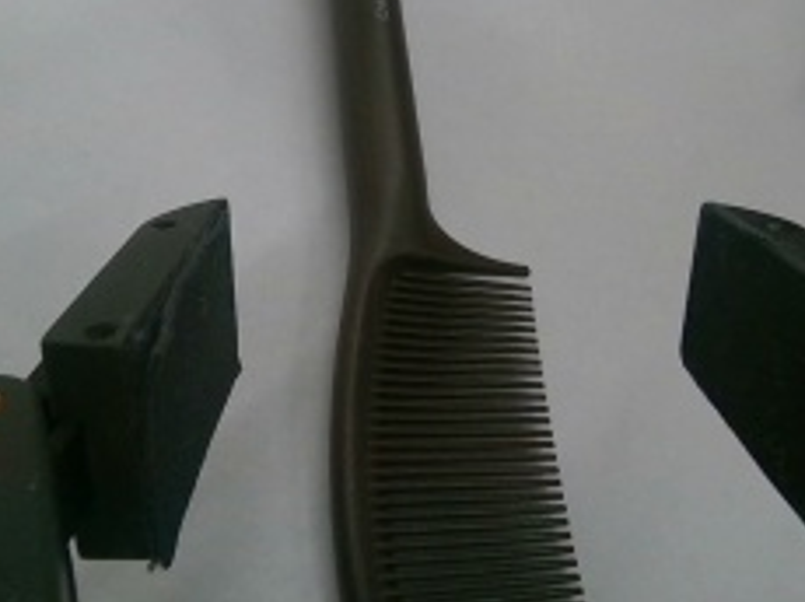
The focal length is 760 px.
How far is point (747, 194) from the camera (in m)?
0.240
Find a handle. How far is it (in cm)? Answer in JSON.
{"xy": [393, 222], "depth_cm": 16.7}
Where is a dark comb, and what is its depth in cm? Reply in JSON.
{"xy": [460, 575], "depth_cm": 14.5}
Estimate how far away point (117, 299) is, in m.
0.079
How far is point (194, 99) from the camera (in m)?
0.181
